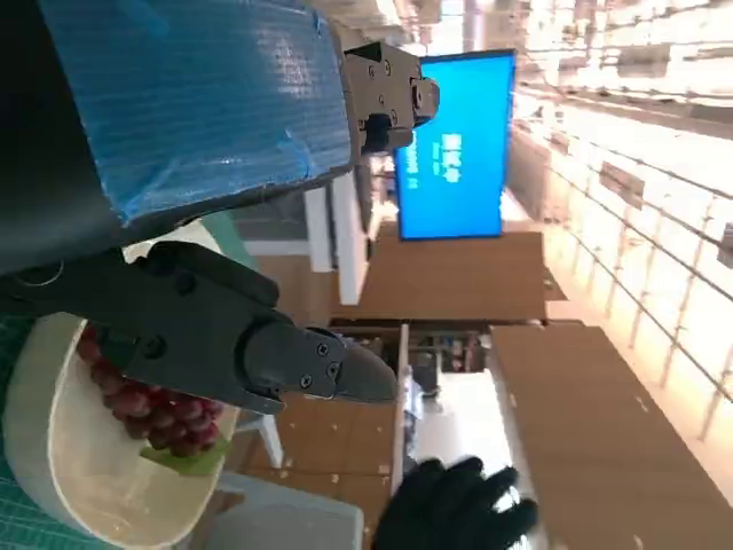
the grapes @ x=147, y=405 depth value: 309mm
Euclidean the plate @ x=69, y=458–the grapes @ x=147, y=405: 55mm
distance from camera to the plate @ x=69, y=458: 291mm
